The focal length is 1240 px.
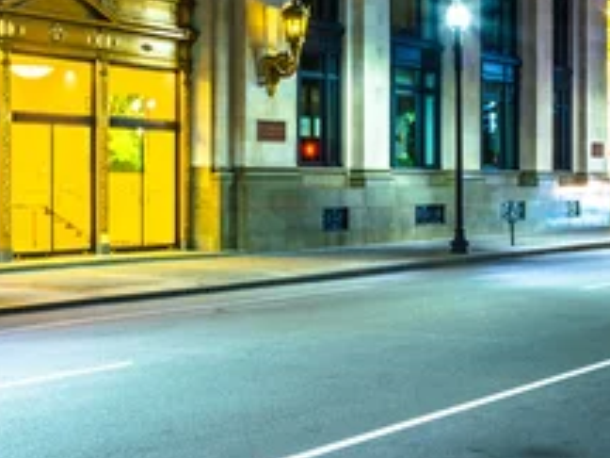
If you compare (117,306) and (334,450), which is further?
(117,306)

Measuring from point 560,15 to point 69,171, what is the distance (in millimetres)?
22364

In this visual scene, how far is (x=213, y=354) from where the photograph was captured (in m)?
13.3

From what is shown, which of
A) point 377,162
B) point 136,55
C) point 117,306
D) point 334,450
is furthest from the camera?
point 377,162

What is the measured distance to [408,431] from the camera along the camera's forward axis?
30.0 feet

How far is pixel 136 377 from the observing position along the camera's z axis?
12.0 meters

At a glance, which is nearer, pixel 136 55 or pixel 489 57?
pixel 136 55

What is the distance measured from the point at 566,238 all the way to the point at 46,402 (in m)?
26.2

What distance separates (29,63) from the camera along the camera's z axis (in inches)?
1020

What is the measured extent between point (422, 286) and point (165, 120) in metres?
9.73

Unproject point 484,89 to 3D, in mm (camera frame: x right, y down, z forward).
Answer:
(5662, -4427, 38963)

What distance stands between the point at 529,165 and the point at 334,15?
36.3ft

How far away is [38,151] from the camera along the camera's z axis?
26.3 metres

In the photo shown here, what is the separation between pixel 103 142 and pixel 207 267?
4.28 meters

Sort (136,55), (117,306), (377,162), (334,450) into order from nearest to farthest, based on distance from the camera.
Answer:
(334,450), (117,306), (136,55), (377,162)

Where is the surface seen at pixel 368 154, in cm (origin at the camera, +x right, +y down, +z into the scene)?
(170, -200, 3321)

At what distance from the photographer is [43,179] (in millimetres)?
26444

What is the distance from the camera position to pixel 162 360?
13023 millimetres

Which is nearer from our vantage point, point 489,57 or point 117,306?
point 117,306

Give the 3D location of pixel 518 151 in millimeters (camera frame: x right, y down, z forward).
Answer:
(7063, -2573, 40800)

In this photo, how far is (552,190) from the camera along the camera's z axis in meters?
41.4

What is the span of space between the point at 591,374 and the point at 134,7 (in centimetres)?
1855

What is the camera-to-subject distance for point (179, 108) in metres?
29.1
